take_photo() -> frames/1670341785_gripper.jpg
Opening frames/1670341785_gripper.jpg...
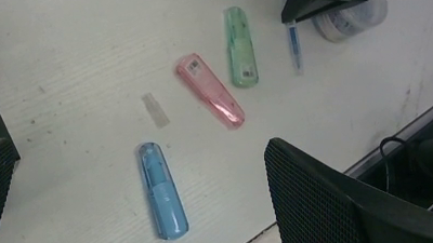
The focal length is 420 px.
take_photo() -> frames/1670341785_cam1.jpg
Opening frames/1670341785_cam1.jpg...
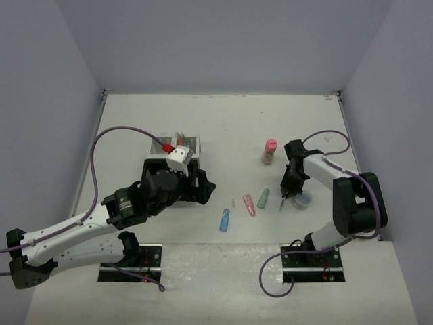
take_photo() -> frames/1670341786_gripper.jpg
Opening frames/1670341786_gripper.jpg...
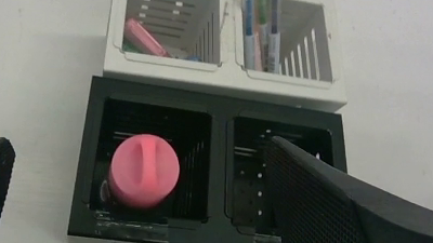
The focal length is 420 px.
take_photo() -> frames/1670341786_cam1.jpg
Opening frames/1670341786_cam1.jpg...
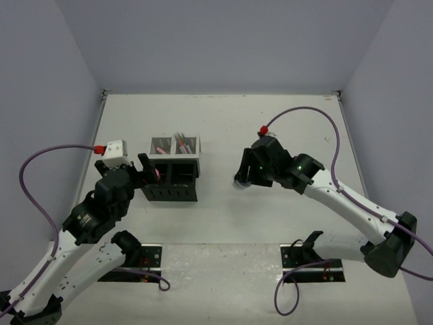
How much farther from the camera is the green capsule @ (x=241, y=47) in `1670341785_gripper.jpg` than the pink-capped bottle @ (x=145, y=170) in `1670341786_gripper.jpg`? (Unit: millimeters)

187 millimetres

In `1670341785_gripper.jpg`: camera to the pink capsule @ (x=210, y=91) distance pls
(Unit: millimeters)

405 millimetres

